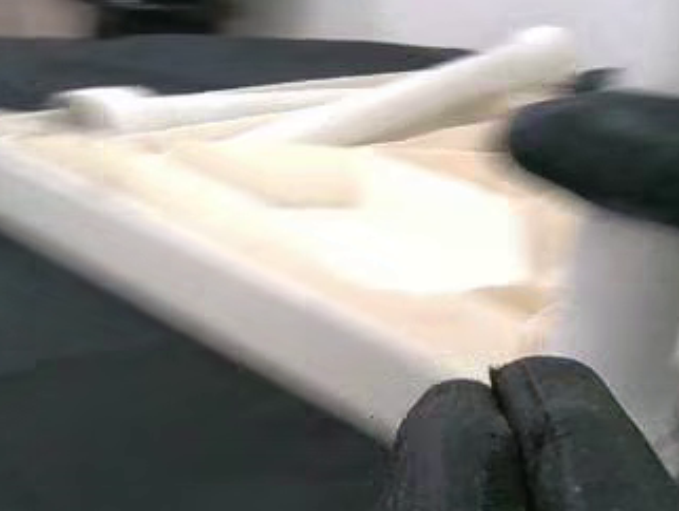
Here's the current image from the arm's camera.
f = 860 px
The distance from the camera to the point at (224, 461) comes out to 25 centimetres.
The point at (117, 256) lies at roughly 35 centimetres from the camera.
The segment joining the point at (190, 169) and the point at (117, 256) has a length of 9 centimetres.
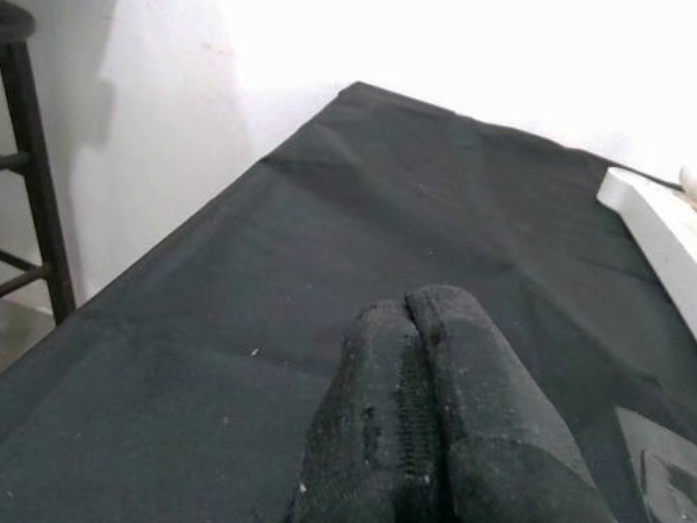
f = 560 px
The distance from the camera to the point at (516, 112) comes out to 79 centimetres.
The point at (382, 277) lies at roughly 32 centimetres from the camera.
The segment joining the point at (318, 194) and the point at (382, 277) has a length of 11 centimetres.
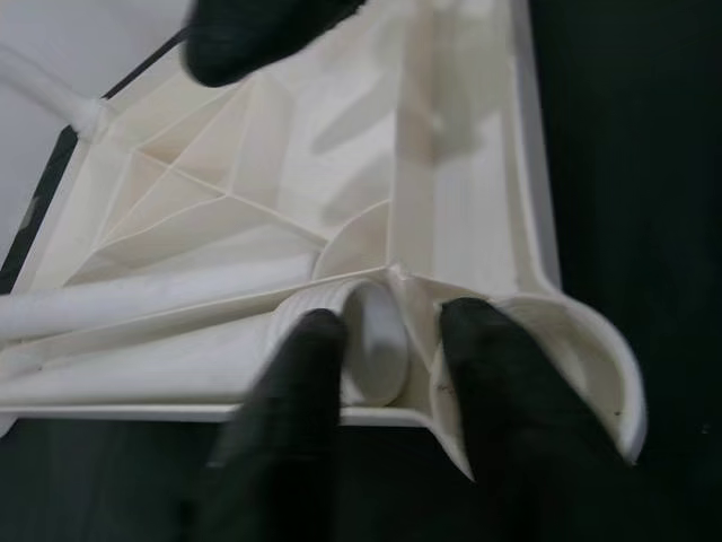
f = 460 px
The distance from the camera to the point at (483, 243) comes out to 15 centimetres.
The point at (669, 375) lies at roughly 12 centimetres from the camera.
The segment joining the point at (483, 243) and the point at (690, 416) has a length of 7 centimetres.
